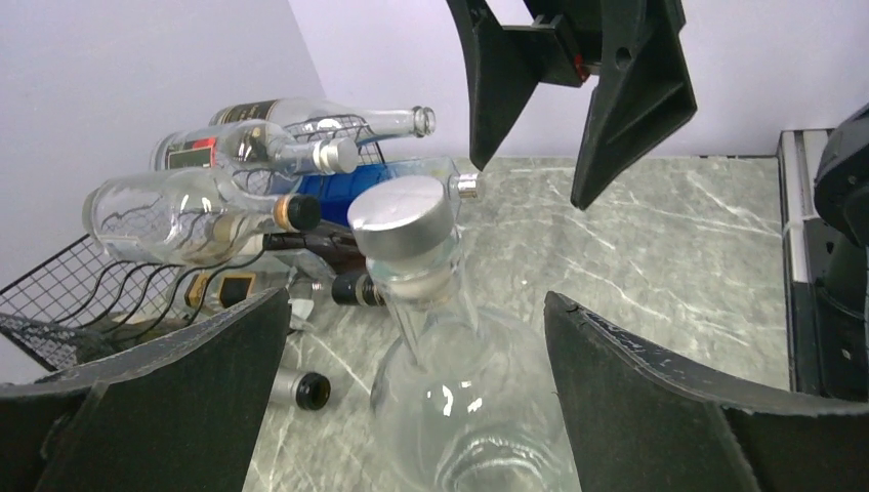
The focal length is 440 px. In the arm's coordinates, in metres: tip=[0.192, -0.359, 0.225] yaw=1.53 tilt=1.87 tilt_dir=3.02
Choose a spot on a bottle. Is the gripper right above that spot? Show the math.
Bottle: at (452, 401)
Where the gripper would land: (415, 300)
Gap right in the image ~ 0.000 m
Gap up in the image ~ 0.000 m
Image right, in the arm's axes = (cos(yaw), sin(yaw)) = (cos(1.53), sin(1.53)) = (0.041, 0.999)
Image up, in the arm's axes = (-sin(yaw), cos(yaw)) = (-0.999, 0.041)
Move = gap right * image right + gap up * image up = 0.000 * (0.041, 0.999) + 0.000 * (-0.999, 0.041) = (0.000, 0.000) m
Goal = tip + move = (0.192, -0.359) + (0.000, 0.000) = (0.192, -0.359) m
Length of the move = sqrt(0.000**2 + 0.000**2) = 0.000 m
Lined up (within 0.02 m)? 0.000 < 0.02, so yes
